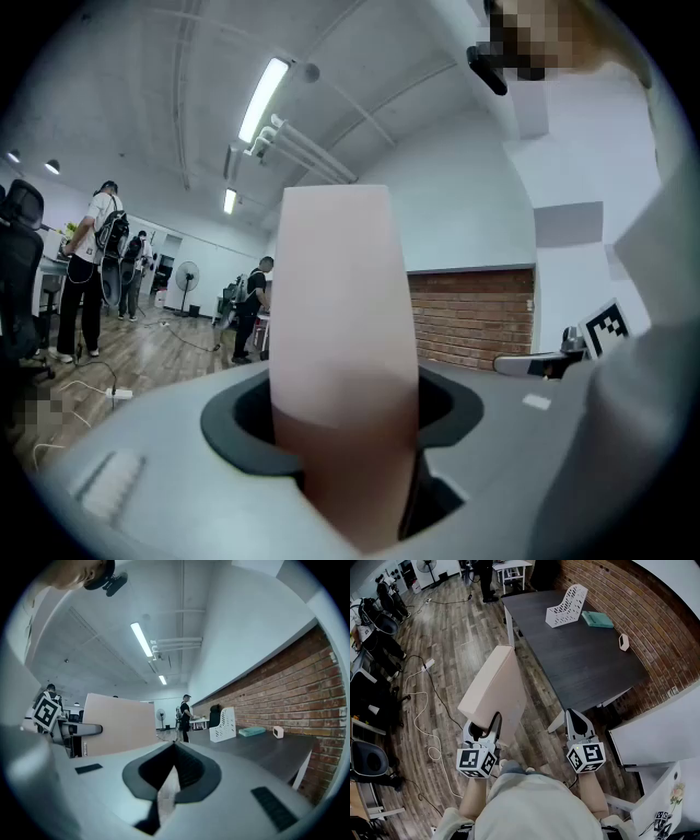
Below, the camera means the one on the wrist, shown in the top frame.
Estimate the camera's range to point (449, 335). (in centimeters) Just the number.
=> 98.2
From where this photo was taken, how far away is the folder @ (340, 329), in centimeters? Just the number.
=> 7.3
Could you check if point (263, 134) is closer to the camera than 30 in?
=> No
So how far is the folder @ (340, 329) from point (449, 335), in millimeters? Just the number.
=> 1198
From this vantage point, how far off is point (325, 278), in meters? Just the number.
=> 0.080
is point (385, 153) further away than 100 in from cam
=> No
